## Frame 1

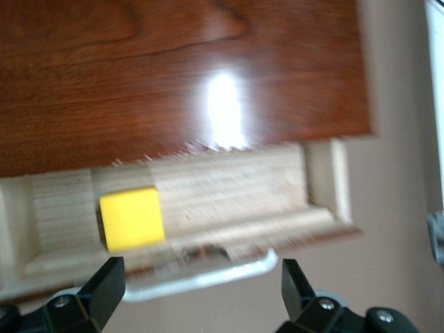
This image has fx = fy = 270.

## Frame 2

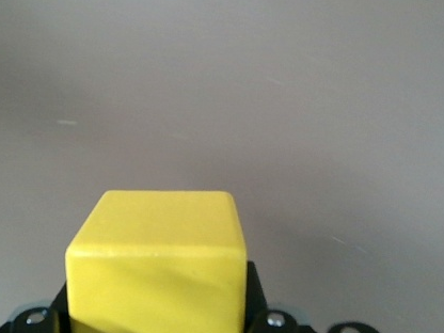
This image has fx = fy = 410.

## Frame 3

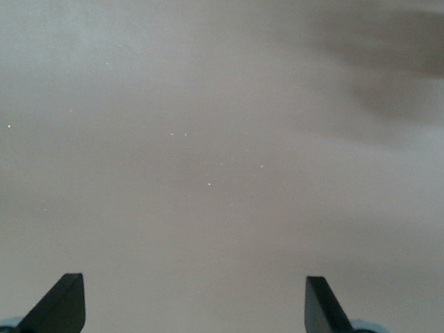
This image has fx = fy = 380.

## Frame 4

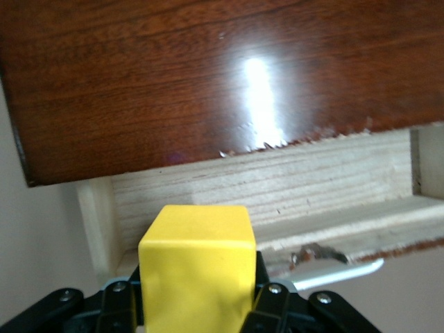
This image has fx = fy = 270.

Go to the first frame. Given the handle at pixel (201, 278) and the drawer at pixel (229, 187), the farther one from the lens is the drawer.
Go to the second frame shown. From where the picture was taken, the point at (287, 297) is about 0.389 meters away.
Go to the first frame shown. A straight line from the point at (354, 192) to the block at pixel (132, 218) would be 0.412 meters long.
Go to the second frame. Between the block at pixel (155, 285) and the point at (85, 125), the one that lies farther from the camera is the point at (85, 125).
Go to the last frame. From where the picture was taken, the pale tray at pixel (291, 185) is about 0.259 meters away.
